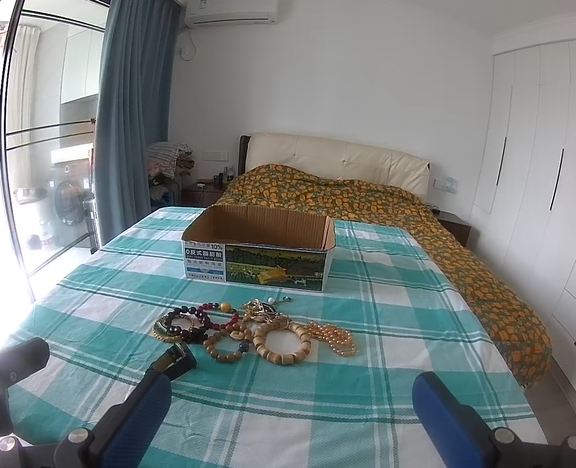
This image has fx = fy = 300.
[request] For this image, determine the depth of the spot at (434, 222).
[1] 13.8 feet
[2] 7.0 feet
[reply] 2
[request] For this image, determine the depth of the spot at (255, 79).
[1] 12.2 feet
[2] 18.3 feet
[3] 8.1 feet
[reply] 3
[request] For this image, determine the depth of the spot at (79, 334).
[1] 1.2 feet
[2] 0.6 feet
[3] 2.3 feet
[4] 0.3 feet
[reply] 1
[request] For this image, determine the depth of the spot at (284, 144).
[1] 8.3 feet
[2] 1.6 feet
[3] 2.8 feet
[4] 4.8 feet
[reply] 1
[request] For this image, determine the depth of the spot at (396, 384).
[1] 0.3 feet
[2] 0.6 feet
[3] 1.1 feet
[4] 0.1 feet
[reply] 3
